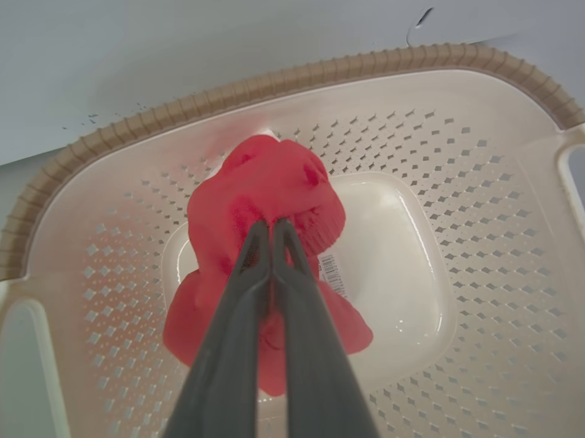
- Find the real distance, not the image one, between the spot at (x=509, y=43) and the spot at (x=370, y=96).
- About 0.246 m.
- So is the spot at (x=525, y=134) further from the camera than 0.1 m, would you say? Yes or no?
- Yes.
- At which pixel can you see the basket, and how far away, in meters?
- (x=441, y=152), 0.242 m
